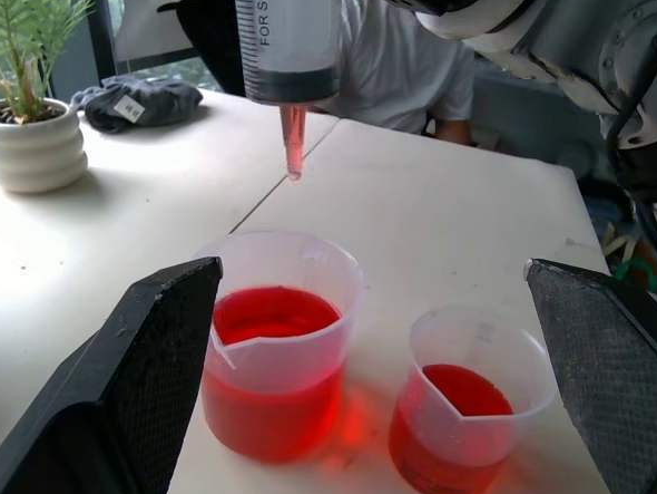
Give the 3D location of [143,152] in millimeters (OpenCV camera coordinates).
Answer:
(-238, -122, 562)

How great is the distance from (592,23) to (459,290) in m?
0.246

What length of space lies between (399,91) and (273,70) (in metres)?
0.942

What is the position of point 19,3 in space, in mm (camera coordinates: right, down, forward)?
(-264, -208, 370)

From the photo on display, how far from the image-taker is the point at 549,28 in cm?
19.7

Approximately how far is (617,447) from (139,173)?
53.8 centimetres

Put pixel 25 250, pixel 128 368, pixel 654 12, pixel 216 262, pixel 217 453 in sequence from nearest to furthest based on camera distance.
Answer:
pixel 128 368
pixel 216 262
pixel 654 12
pixel 217 453
pixel 25 250

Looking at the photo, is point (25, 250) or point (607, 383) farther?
point (25, 250)

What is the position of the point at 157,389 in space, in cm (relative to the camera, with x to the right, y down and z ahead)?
(-2.7, 2.2, 6.8)

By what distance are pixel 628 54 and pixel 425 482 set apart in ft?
0.783

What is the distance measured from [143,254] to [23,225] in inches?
4.80

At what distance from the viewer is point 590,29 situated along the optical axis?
197 millimetres

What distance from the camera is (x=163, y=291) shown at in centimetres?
7.4

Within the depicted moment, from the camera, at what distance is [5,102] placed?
0.436 m

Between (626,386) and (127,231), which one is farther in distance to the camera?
(127,231)

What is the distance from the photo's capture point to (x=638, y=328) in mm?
63

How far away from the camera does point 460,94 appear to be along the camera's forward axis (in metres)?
1.067

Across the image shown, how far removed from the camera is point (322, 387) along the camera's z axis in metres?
0.235

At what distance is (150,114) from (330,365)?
519mm

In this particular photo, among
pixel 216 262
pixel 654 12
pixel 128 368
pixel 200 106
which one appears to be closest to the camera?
pixel 128 368

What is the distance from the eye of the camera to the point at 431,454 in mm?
226

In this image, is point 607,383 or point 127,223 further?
point 127,223

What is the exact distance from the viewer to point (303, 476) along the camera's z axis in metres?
0.251
